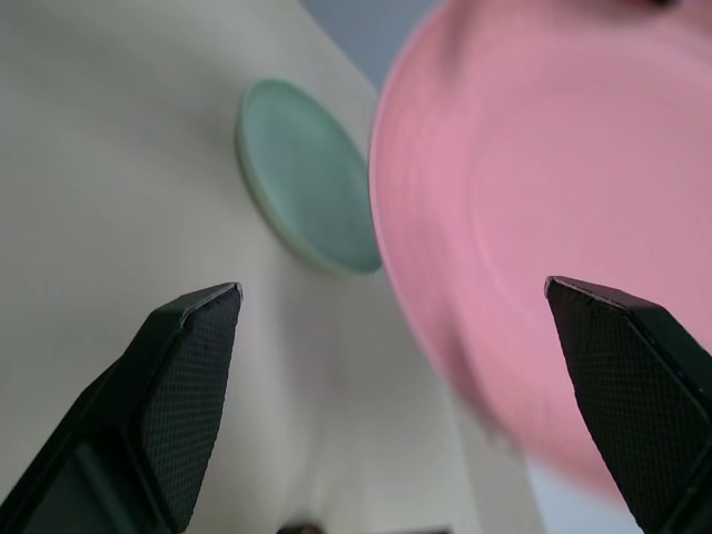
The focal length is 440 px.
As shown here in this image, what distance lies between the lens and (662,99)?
183 millimetres

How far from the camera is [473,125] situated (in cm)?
17.7

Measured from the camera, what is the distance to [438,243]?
0.161m

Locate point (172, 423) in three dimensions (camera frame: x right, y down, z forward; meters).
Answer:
(-0.027, 0.024, 0.066)

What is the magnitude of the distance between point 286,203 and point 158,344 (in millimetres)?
295

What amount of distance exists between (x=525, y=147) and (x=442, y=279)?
70 millimetres

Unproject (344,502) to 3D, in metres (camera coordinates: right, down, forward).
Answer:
(-0.004, 0.154, 0.284)

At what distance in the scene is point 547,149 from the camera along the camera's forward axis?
179 mm

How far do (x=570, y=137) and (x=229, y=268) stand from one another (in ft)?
0.668

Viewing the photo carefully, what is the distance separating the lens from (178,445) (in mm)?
67

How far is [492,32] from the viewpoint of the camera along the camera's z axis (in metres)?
0.172

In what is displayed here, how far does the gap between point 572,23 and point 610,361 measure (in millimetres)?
161

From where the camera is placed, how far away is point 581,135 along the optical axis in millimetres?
180

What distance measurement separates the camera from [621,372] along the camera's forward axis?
74 mm

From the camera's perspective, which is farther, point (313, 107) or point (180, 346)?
point (313, 107)

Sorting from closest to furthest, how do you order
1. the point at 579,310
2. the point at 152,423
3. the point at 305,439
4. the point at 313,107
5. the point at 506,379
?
the point at 152,423
the point at 579,310
the point at 506,379
the point at 305,439
the point at 313,107

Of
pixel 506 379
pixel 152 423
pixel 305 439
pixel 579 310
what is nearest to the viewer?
pixel 152 423

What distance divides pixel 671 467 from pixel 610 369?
0.058 feet

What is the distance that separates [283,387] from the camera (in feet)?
0.918

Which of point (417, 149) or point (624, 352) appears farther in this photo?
point (417, 149)

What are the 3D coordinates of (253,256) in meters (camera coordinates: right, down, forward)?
(-0.067, -0.007, 0.303)

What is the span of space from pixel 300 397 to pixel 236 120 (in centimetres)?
21.9

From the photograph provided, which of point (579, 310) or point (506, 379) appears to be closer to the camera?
point (579, 310)
